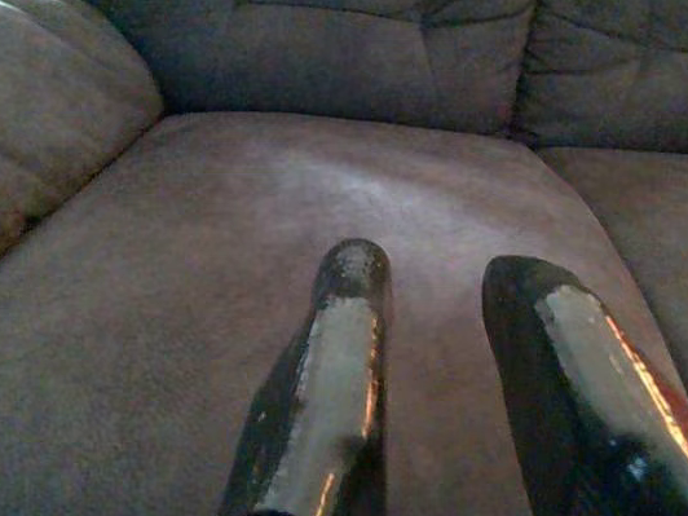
The camera's distance to the point at x=95, y=498 comes out to 25.9 cm.
In camera coordinates, the point at x=141, y=286 has a depth of 33.1 cm.
A straight line from the point at x=35, y=392 to the point at x=27, y=512 would be 5.8 cm long.
Relative to the camera, the point at x=27, y=512 sits at a depth of 25.7 cm.
Looking at the point at x=197, y=360 and the point at x=295, y=3, the one further back is the point at x=295, y=3.
The estimated distance from the point at x=197, y=360 to the point at x=141, y=286 is 6.9 cm.
Looking through the camera, the point at x=14, y=294 is about 32.5 cm away.
